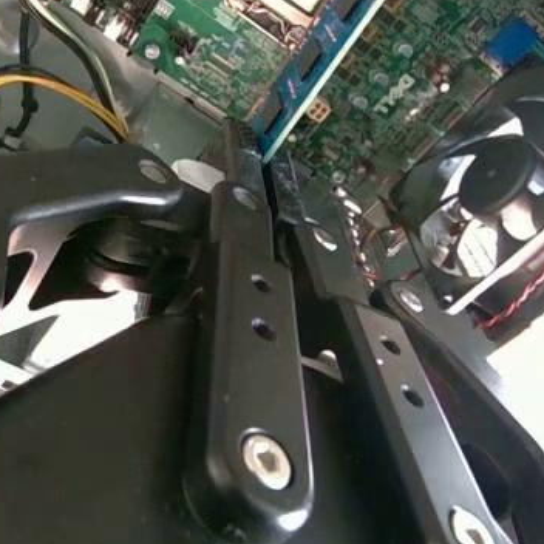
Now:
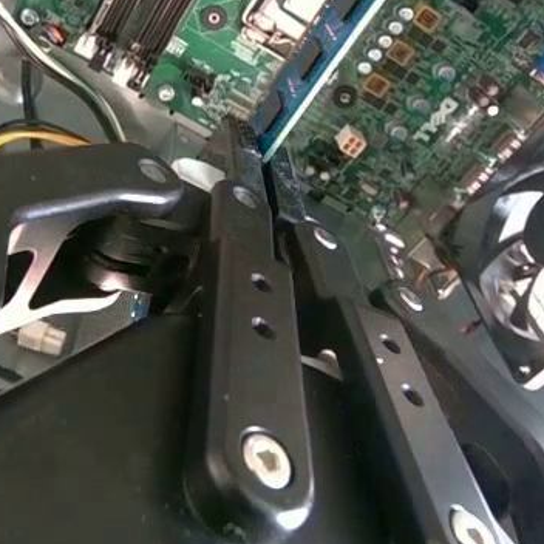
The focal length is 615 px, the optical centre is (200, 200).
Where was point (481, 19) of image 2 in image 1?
[438, 3]
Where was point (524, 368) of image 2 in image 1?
[447, 297]
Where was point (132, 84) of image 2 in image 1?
[121, 40]
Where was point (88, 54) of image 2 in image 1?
[83, 10]
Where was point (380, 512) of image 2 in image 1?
on the gripper
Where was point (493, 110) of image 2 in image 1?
[445, 87]
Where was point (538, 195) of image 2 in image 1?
[474, 157]
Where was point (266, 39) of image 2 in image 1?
[246, 7]
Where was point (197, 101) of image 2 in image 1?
[179, 60]
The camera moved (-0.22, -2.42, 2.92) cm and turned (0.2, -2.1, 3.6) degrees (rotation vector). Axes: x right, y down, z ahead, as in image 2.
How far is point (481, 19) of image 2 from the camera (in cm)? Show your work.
Match in image 1: (438, 3)
Lens distortion: small
With the camera's turn undone = (438, 3) rotated by (-0.2, 2.1, -3.6) degrees = (451, -13)
Parallax in y = -13 − 19 = -32 px
Pixels from centre = -13 − 200 = -213 px
Depth = (focal length × move down − pixels from centre × move ahead) / parallax = (615 × (-2.42) − (-213) × 2.92) / (-32) = (-1488.3 − (-621.96)) / (-32) = -866.34 / (-32) = 27.1 cm
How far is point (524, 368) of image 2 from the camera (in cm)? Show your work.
Match in image 1: (447, 297)
Lens distortion: small
With the camera's turn undone = (447, 297) rotated by (-0.2, 2.1, -3.6) degrees = (480, 284)
Parallax in y = 284 − 368 = -84 px
Pixels from centre = 284 − 200 = 84 px
Depth = (focal length × move down − pixels from centre × move ahead) / parallax = (615 × (-2.42) − 84 × 2.92) / (-84) = (-1488.3 − 245.28) / (-84) = -1733.58 / (-84) = 20.6 cm
